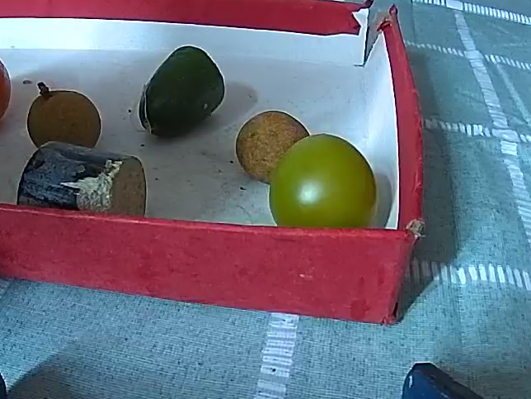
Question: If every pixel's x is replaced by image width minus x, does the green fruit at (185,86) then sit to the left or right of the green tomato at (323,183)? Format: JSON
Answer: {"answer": "right"}

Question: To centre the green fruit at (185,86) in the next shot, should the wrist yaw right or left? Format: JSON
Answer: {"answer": "left"}

